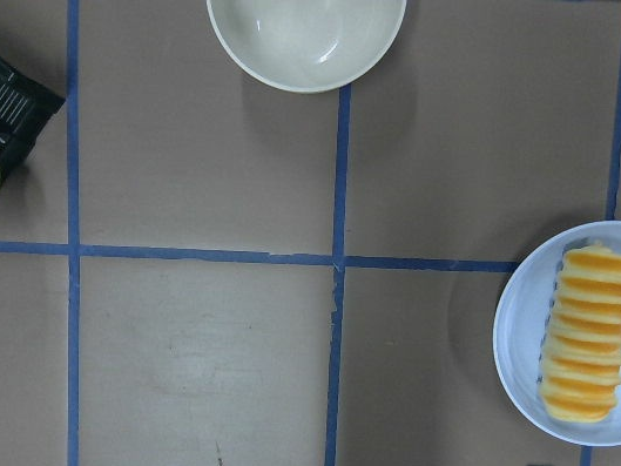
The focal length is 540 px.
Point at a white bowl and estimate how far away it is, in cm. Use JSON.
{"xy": [299, 46], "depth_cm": 46.5}
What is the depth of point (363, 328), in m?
0.498
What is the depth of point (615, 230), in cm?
47.0
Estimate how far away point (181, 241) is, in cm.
48.9
